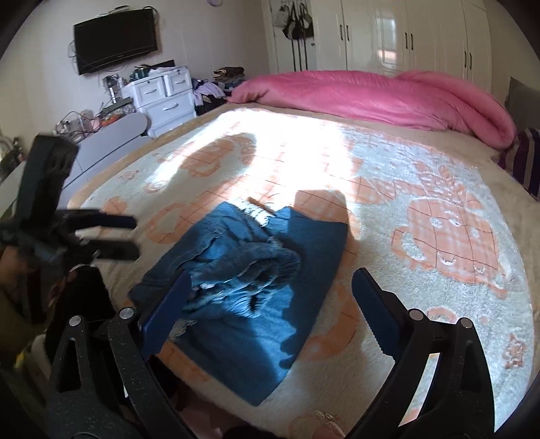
| the spot at [387, 298] camera depth (cm) | 7.6 |
| the spot at [309, 234] depth (from camera) (cm) | 25.8 |
| the spot at [248, 53] depth value (cm) | 237.7 |
